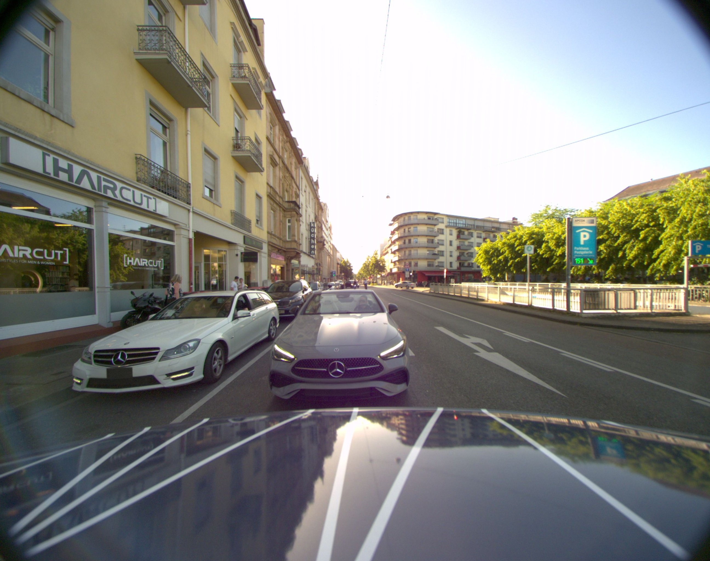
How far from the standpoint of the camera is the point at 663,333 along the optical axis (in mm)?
7269

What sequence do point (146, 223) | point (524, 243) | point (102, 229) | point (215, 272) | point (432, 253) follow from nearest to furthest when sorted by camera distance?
point (102, 229) < point (146, 223) < point (215, 272) < point (524, 243) < point (432, 253)

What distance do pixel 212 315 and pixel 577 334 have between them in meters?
10.7

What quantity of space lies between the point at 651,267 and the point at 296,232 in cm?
2691

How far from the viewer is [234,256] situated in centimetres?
1431

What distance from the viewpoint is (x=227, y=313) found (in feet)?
17.7

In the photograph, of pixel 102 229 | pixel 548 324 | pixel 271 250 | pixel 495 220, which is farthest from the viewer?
pixel 495 220

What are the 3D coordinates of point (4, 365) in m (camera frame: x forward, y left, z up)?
(4.74, 6.69, -1.55)

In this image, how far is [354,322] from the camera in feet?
13.7

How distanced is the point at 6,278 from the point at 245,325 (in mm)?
10376

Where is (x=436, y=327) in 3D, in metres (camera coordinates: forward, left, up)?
(8.61, -2.78, -1.52)

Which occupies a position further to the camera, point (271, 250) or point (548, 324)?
point (271, 250)

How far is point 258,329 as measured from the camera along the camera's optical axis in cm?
575

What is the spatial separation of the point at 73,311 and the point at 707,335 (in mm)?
16868

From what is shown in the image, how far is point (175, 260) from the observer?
9.58 meters

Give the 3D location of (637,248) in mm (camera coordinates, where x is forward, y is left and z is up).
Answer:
(16943, -19067, 2364)

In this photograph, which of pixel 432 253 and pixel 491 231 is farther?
pixel 491 231

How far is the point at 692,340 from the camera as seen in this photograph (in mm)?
6759

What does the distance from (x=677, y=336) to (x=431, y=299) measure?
46.6ft

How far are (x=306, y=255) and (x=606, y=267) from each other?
30.6 m

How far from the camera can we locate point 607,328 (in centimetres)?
805

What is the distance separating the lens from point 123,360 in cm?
325

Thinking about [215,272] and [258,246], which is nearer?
[215,272]
